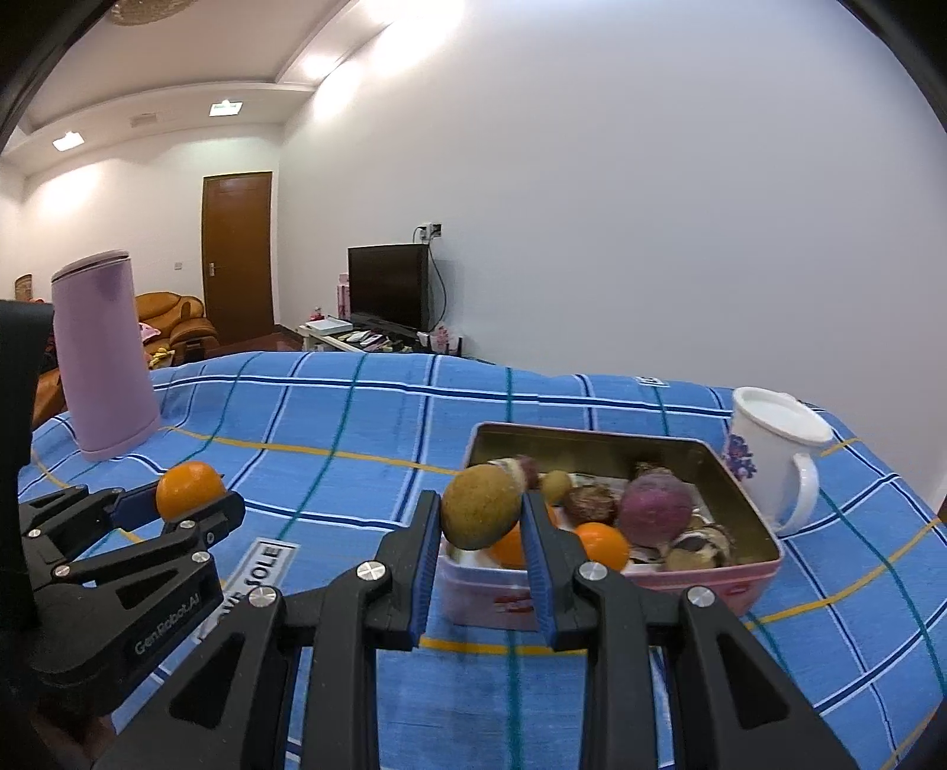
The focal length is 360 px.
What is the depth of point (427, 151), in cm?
162.8
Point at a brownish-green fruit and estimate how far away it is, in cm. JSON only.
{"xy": [481, 514], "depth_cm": 10.8}
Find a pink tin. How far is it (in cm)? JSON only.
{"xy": [761, 584], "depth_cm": 14.2}
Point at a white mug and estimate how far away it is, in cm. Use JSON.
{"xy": [773, 459], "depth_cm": 19.9}
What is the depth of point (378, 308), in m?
2.020
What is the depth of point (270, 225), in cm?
354.0
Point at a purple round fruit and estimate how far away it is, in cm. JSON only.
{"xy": [656, 511], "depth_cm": 20.2}
